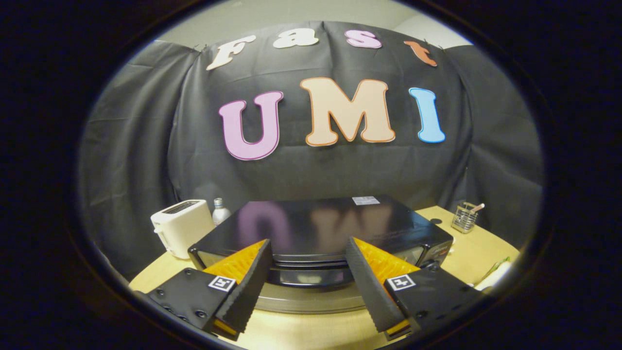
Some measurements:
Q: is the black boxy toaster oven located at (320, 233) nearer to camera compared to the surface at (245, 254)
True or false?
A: false
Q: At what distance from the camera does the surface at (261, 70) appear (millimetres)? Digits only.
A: 515
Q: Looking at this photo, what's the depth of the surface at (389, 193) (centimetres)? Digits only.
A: 59.8
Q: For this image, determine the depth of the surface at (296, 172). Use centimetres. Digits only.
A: 60.0
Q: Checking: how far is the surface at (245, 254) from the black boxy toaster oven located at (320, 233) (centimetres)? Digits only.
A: 9.8
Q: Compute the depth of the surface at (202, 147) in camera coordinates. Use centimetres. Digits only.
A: 60.5
